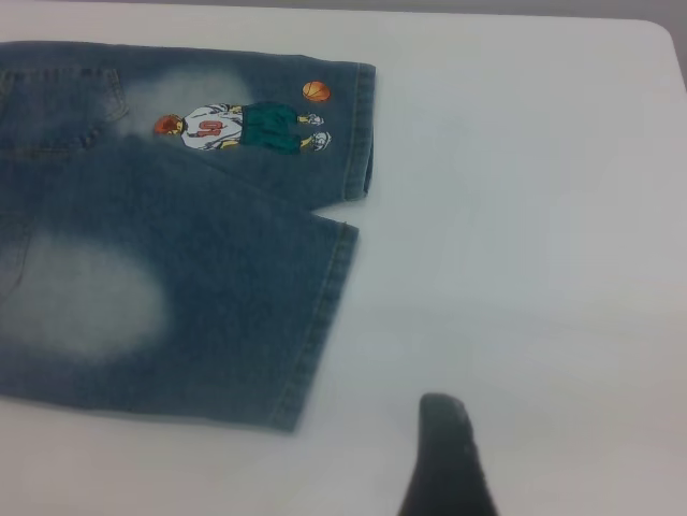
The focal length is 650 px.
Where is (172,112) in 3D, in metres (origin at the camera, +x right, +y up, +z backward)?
(-0.159, 0.145, -0.629)

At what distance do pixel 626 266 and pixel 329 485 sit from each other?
293 millimetres

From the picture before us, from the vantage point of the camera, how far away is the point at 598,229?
0.551 meters

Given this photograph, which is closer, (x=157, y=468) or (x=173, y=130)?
(x=157, y=468)

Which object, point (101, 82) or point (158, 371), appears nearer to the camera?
point (158, 371)

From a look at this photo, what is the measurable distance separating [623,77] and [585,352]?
1.067 feet

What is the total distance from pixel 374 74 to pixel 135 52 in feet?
0.814

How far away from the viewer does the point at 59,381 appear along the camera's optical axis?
467 millimetres

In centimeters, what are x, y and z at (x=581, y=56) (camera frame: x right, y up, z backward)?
(25.2, 21.5, -68.5)

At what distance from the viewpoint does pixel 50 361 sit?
47.5cm

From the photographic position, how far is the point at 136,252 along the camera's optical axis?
20.49 inches

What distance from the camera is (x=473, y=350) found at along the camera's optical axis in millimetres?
487

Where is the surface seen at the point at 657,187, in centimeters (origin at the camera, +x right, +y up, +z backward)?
(27.9, 6.6, -57.6)

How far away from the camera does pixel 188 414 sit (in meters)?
0.454

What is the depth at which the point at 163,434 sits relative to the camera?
1.476 ft

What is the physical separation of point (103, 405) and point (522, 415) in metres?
0.291

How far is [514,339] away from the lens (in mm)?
492

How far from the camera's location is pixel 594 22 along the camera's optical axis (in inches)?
28.24

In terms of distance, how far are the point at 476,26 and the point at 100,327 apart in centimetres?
50.6

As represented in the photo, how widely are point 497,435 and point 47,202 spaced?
0.394 metres
